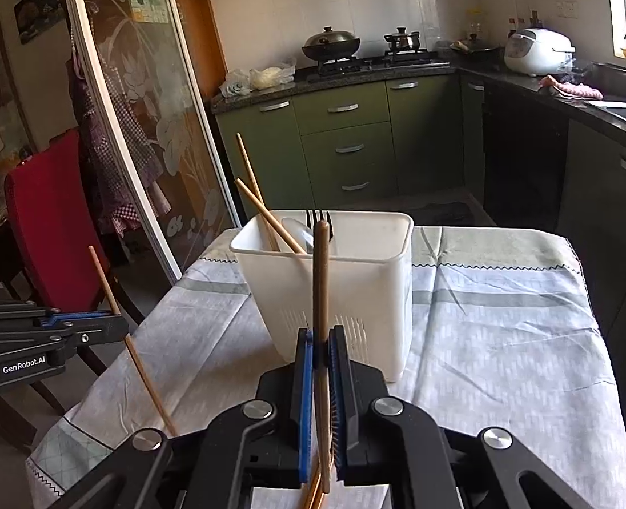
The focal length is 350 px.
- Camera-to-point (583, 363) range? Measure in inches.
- 10.6 in.
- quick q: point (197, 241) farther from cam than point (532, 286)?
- Yes.
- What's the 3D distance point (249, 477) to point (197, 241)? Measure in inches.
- 52.9 in.
